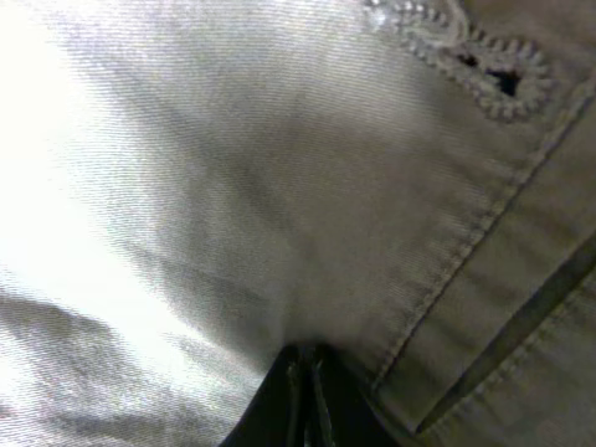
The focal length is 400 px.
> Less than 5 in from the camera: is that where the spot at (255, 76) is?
Yes.
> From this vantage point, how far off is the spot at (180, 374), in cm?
9.7 cm from the camera.
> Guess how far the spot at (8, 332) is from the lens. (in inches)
Its depth is about 4.0 in.
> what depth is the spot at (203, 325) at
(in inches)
Its depth is about 3.5 in.
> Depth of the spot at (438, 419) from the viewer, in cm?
Close to 9.2 cm.
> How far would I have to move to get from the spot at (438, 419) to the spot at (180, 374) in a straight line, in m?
That's roughly 0.062 m.
